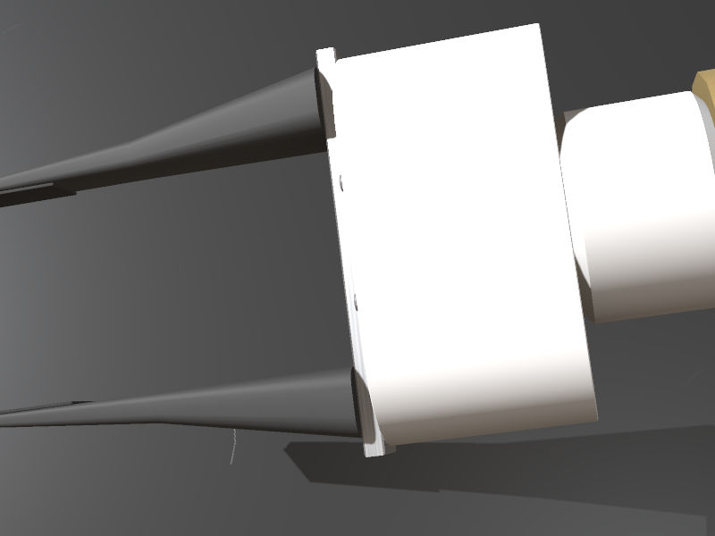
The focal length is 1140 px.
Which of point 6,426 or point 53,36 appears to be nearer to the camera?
point 6,426

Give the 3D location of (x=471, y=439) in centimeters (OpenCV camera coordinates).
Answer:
(4.8, 7.2, 48.2)

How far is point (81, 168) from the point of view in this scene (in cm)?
34.8

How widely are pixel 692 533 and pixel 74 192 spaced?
0.29m

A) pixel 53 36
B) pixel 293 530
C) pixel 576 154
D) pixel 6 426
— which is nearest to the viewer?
pixel 576 154

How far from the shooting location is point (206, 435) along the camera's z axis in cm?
47.1

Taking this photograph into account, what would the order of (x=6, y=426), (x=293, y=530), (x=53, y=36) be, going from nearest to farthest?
(x=6, y=426) → (x=293, y=530) → (x=53, y=36)

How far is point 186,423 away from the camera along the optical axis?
332 millimetres

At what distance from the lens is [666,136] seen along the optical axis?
0.976 feet

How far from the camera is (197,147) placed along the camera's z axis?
1.112ft

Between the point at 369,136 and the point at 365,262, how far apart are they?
0.04 metres

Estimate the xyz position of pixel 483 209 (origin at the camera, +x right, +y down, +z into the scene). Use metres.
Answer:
(0.034, -0.016, 0.307)

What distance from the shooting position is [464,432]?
0.32 metres

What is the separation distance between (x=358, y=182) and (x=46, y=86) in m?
0.26

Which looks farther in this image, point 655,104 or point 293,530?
point 293,530

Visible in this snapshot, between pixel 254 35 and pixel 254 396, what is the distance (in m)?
0.26

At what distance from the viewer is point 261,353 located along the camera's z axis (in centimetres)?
48.6

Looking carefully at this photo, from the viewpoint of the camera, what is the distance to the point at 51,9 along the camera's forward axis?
0.54m

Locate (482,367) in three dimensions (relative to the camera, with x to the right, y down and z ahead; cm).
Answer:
(3.3, 2.6, 30.3)

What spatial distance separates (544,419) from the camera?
0.31 m

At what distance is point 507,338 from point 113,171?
0.13 metres

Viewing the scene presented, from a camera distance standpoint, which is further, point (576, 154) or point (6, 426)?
point (6, 426)
